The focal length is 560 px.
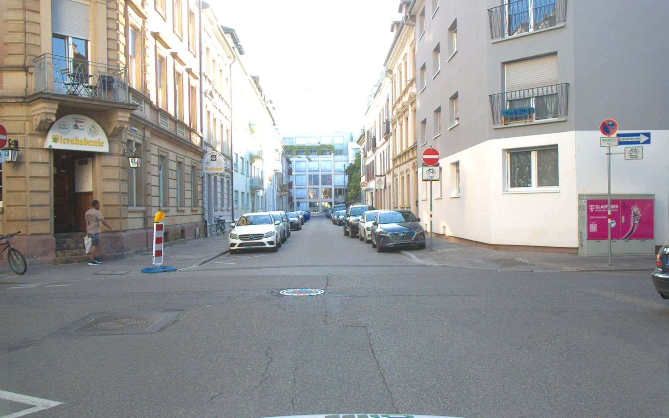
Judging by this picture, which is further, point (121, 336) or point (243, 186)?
point (243, 186)

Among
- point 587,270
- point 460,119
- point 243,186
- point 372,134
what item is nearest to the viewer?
point 587,270

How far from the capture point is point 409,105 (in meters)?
34.2

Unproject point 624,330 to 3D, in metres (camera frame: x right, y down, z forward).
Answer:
(3.54, 1.48, 6.99)

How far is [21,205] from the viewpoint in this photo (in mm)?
15553

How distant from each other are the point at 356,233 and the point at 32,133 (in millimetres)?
18850

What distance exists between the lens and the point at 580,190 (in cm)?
1613

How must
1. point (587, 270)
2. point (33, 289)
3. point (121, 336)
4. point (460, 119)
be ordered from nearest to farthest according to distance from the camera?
1. point (121, 336)
2. point (33, 289)
3. point (587, 270)
4. point (460, 119)

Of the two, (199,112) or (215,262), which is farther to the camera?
(199,112)

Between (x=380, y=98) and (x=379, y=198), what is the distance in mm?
8635

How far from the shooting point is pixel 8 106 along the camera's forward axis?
15508 millimetres

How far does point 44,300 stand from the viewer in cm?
952

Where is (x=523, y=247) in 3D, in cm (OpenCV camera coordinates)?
(567, 125, 1740)

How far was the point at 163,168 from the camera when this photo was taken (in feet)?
77.3

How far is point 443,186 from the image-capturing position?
2473cm

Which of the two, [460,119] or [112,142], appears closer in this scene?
[112,142]

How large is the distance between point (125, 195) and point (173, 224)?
6254mm

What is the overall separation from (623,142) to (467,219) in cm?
739

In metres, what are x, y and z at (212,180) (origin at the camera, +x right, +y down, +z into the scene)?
(-7.45, -1.36, 32.82)

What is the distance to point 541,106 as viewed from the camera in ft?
55.1

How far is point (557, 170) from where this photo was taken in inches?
668

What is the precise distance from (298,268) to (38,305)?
6708 millimetres

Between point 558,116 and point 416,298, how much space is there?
33.7ft
